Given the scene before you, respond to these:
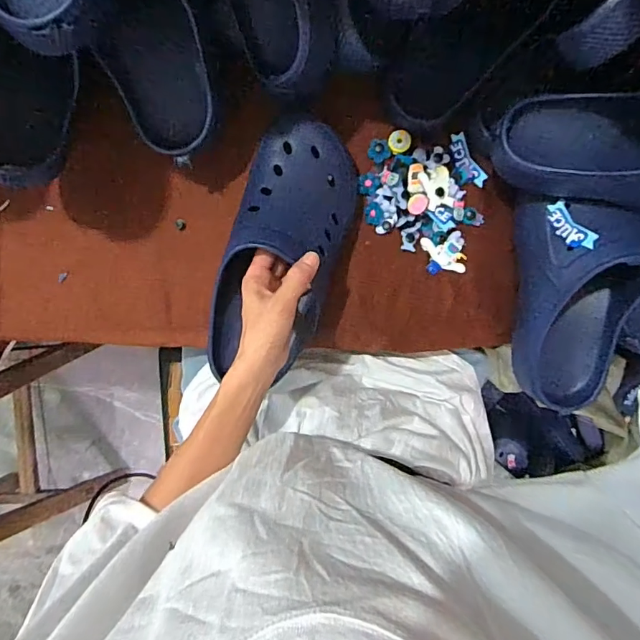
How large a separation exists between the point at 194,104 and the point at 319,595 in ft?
1.352

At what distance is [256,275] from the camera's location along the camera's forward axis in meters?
0.446

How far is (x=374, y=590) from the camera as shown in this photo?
0.235 metres

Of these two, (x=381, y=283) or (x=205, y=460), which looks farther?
(x=381, y=283)

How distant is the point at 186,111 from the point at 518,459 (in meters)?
0.942

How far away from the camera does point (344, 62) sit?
42.2 cm

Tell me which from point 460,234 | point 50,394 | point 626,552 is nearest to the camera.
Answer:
point 626,552

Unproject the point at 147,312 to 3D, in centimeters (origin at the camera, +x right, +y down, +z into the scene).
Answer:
(-20.3, -0.9, 54.7)

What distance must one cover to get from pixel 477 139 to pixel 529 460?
808 millimetres

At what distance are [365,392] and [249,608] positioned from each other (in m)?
0.359

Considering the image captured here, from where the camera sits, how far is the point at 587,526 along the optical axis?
0.300 m

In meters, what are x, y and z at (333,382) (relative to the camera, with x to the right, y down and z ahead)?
(0.017, 0.077, 0.568)

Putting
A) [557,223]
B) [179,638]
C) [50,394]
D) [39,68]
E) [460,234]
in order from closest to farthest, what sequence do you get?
[179,638], [39,68], [557,223], [460,234], [50,394]

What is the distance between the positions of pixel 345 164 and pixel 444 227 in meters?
0.129

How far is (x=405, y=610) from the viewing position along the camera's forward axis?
223 mm

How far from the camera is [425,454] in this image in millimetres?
513

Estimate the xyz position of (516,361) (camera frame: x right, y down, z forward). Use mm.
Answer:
(221, 47, 523)

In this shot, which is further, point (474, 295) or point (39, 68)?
point (474, 295)

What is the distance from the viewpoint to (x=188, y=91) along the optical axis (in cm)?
43.0

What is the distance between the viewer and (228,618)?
0.226m

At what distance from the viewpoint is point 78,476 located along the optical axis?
1.248 metres

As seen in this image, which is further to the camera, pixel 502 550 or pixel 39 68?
pixel 39 68

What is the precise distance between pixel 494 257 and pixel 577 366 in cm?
14.9
